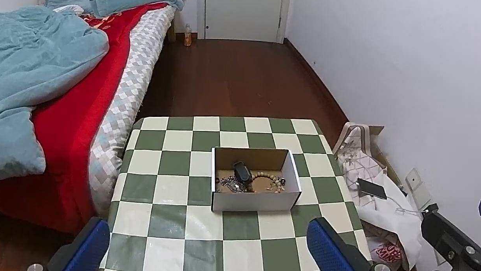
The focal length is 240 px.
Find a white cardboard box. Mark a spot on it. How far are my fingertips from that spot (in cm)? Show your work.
Where the fingertips would meet: pixel (206, 211), depth ≈ 13.1 cm
White cardboard box: pixel (253, 200), depth ≈ 46.9 cm
Ahead = object depth − fingertip depth = 46.9 − 13.1 = 33.8 cm
Right of the fingertips ≈ 9.4 cm
Down from the fingertips ≈ 7.0 cm
Distance = √(ahead² + right² + down²) = √(33.8² + 9.4² + 7.0²) = 35.8 cm
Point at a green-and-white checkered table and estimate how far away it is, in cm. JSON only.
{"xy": [197, 258], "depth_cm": 42.5}
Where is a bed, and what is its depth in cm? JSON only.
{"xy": [40, 86], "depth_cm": 61.9}
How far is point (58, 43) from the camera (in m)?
0.79
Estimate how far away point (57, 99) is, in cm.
68.7
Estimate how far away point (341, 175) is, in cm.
57.4
